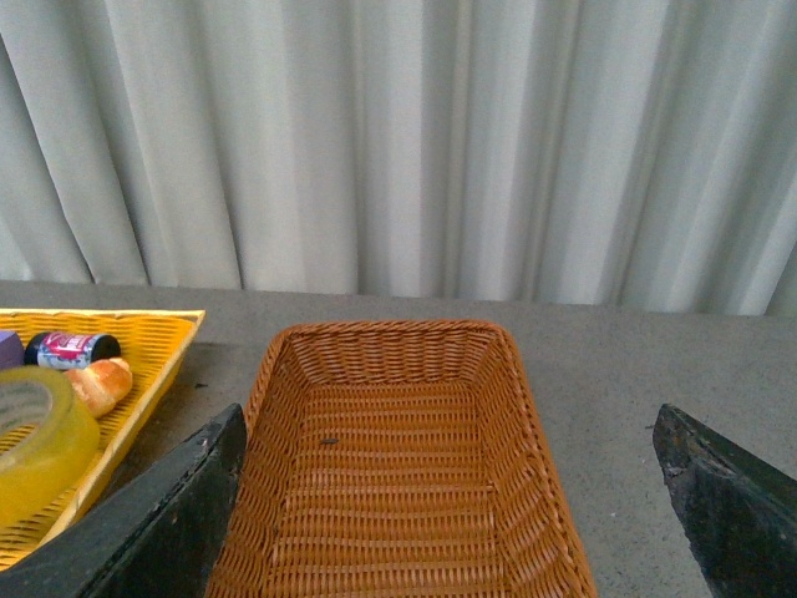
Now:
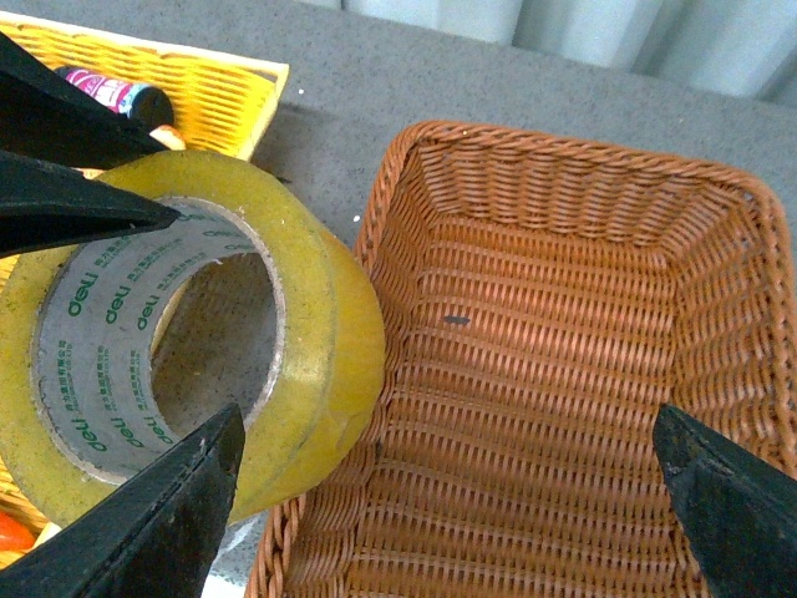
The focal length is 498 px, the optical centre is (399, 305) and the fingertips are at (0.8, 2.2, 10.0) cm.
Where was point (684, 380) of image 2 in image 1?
[487, 447]
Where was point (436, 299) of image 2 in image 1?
[314, 433]
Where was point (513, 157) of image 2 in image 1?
[352, 337]
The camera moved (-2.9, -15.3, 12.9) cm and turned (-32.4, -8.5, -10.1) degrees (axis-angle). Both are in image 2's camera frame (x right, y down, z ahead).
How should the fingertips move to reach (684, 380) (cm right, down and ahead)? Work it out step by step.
Same point in image 1: (487, 447)
Lens distortion: small
Corrected for the turn = (487, 447) rotated by (32.4, 8.5, 10.1) degrees = (565, 180)
Parallax in y = 180 - 380 = -200 px
Pixels from centre = 180 - 305 = -125 px
Depth = (focal length * move down - pixels from centre * move ahead) / parallax = (498 * (-15.3) - (-125) * 12.9) / (-200) = (-7619.4 - (-1612.5)) / (-200) = -6006.9 / (-200) = 30.0 cm
Right of the camera: about 17.3 cm
Down from the camera: about 4.6 cm
Offset = (right, down, depth) - fingertips = (17.3, 4.6, 30.0) - (0.8, 2.2, 10.0) = (16.5, 2.4, 20.0) cm
Between the fingers? no
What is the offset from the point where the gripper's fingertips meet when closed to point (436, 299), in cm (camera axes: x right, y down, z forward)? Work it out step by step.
Same point in image 1: (314, 433)
Lens distortion: small
Corrected for the turn = (314, 433) rotated by (32.4, 8.5, 10.1) degrees = (394, 134)
Parallax in y = 134 - 299 = -165 px
Pixels from centre = 134 - 305 = -171 px
Depth = (focal length * move down - pixels from centre * move ahead) / parallax = (498 * (-15.3) - (-171) * 12.9) / (-165) = (-7619.4 - (-2205.9)) / (-165) = -5413.5 / (-165) = 32.8 cm
Right of the camera = (x - centre x) * depth / focal length = (436 - 399) * 32.8 / 498 = 2.4 cm
Down from the camera = (y - centre y) * depth / focal length = (299 - 305) * 32.8 / 498 = -0.4 cm
Offset = (right, down, depth) - fingertips = (2.4, -0.4, 32.8) - (0.8, 2.2, 10.0) = (1.6, -2.6, 22.8) cm
Between the fingers? no
